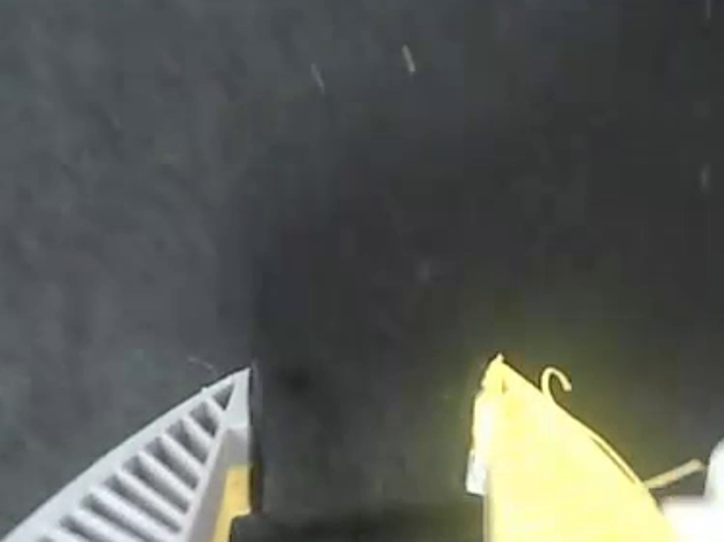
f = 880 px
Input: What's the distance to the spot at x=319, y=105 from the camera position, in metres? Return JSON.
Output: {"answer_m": 0.118}
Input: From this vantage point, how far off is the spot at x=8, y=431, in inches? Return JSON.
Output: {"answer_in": 5.1}
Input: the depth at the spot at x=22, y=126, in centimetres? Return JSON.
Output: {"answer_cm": 11.8}
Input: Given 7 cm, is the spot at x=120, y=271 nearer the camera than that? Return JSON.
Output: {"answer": false}
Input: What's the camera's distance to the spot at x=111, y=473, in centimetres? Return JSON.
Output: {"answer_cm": 9.9}
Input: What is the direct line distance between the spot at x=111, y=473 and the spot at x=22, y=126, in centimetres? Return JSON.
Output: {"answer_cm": 5.0}
